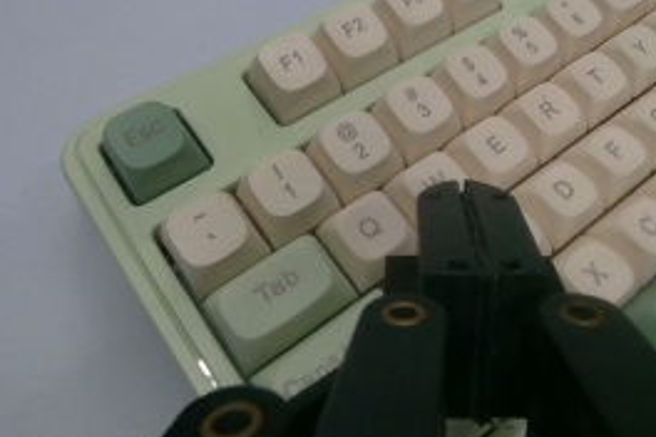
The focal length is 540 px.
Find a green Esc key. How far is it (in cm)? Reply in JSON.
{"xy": [155, 152], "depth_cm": 11.7}
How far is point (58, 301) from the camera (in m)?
0.137
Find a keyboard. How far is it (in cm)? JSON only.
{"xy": [647, 63], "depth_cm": 14.9}
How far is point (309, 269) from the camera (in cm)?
11.2
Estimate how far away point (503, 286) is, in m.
0.075
